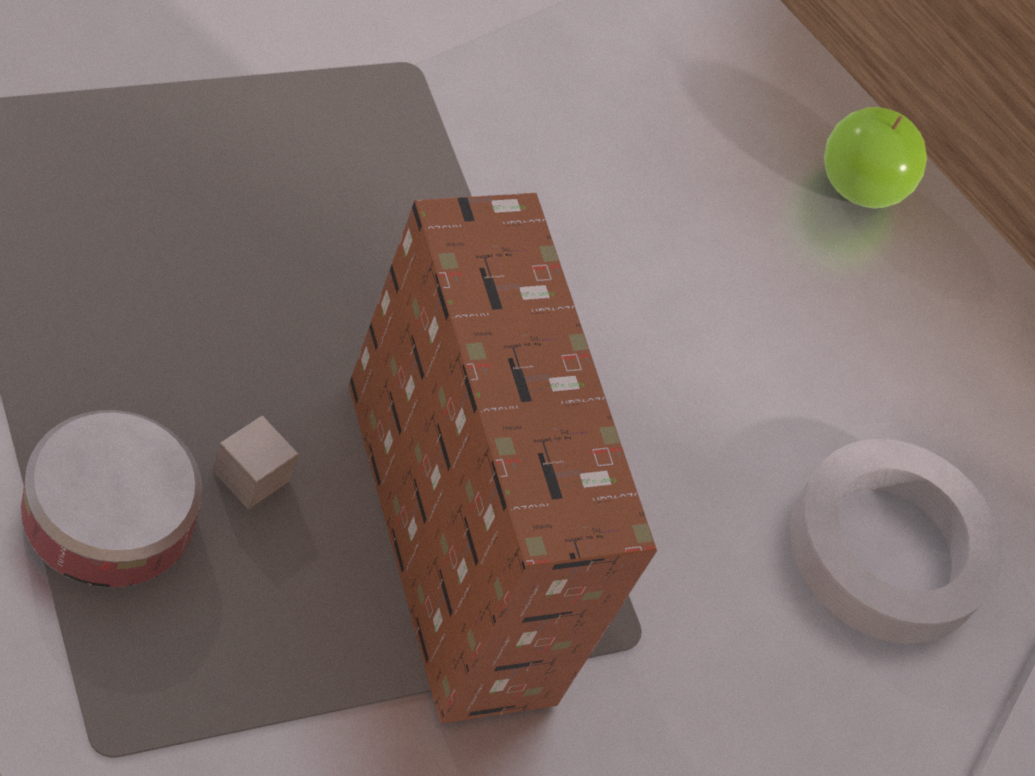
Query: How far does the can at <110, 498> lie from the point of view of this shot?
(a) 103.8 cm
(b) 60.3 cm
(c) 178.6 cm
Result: a
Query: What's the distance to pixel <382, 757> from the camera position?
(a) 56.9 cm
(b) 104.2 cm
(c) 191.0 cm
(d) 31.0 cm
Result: b
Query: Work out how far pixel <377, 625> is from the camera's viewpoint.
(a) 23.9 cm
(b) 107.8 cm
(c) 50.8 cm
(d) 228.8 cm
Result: b
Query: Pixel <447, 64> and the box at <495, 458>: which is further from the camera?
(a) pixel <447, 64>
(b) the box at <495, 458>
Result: a
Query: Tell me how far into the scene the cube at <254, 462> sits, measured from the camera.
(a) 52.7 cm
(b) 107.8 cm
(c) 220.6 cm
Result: b
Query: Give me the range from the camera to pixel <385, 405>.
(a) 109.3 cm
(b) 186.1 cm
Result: a
